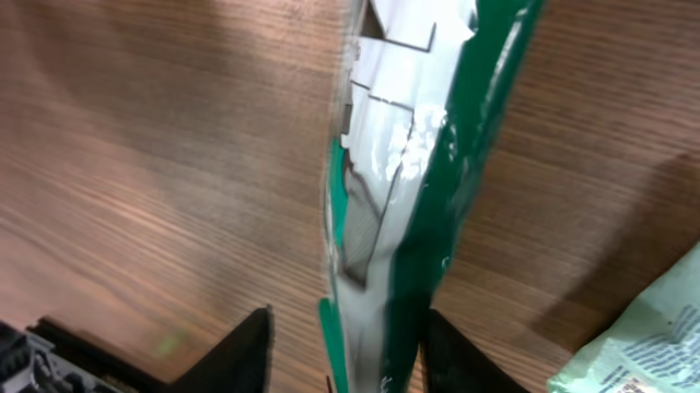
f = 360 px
Input: What's the distance from my viewpoint to point (x=83, y=187)? [cm]
Output: 28.6
Input: Point (x=602, y=158) nearer to the lens than point (x=74, y=333)?
Output: Yes.
Input: At what distance from the camera does point (x=578, y=171) appear? [cm]
Output: 15.7
Input: Quick one: depth of point (x=151, y=213)? [cm]
Output: 27.0
Input: Point (x=602, y=158) to point (x=43, y=289), how far? [cm]
Output: 51.4
Input: Estimate depth: point (x=43, y=289). [cm]
Output: 38.5
